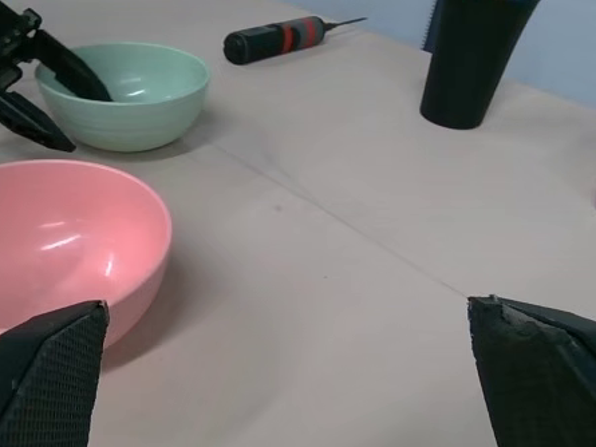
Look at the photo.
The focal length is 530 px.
What's the depth to the spot at (x=316, y=382)? Roughly is fine. Tell me briefly.
Answer:
Depth: 252 mm.
At what distance from the camera does the pink bowl at (x=22, y=246) appear? Roughly is fine. Tell me briefly.
Answer:
Its depth is about 277 mm.
Calculate the distance from the spot at (x=36, y=254) to the pink bowl at (x=22, y=246). Roughly is fine. Tell me briefly.
Answer:
It's about 9 mm.
I'm trying to tell which is farther from the camera, the spot at (x=354, y=30) or the spot at (x=36, y=254). Tell me briefly.
Answer:
That would be the spot at (x=354, y=30).
40 mm — is the spot at (x=584, y=372) closer than that to the camera?
Answer:
No
Is the spot at (x=571, y=423) nearer to the point the photo was taken from than the spot at (x=394, y=292)?
Answer:
Yes
how far away is the spot at (x=165, y=358) from the camera in this shot
Roughly is fine. Tell me briefly.
Answer:
That's 250 mm.
The spot at (x=394, y=292) and the spot at (x=584, y=372): distance? Roughly is fine. Tell me briefly.
Answer:
That's roughly 246 mm.
